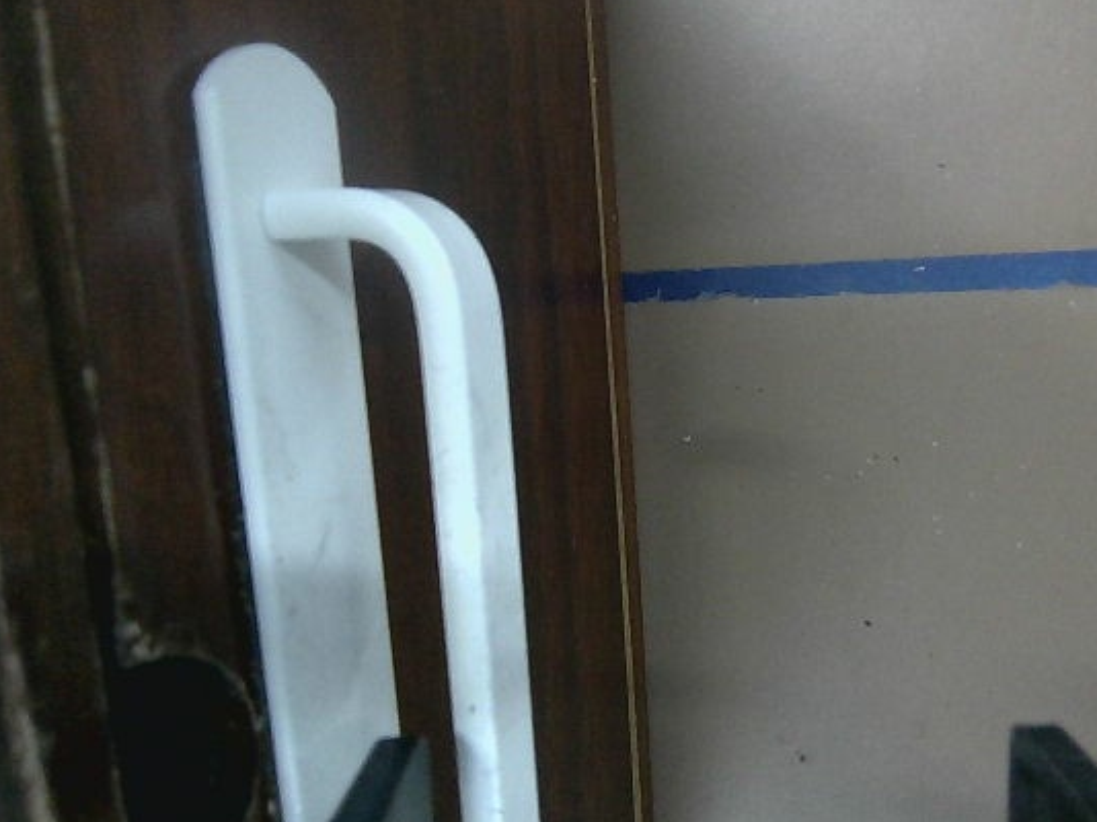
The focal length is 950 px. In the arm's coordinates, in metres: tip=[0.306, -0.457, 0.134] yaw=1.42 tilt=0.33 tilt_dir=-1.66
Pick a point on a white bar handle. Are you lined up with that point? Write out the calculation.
White bar handle: pixel (465, 529)
Spot straight below the gripper: (832, 540)
Offset right in the picture ≈ -0.027 m
Offset up in the picture ≈ 0.044 m
Picture right, in the arm's axes = (cos(yaw), sin(yaw)) = (cos(1.42), sin(1.42)) = (0.150, 0.989)
Picture up, in the arm's axes = (-sin(yaw), cos(yaw)) = (-0.989, 0.150)
Move = offset right · picture right + offset up · picture up = -0.027 · (0.150, 0.989) + 0.044 · (-0.989, 0.150) = (-0.048, -0.020) m
New position = tip + move = (0.306, -0.457) + (-0.048, -0.020) = (0.258, -0.477) m
Distance to move = √((-0.048)² + (-0.020)²) = 0.052 m
Lined up (within 0.02 m)? 0.052 ≥ 0.02, so no
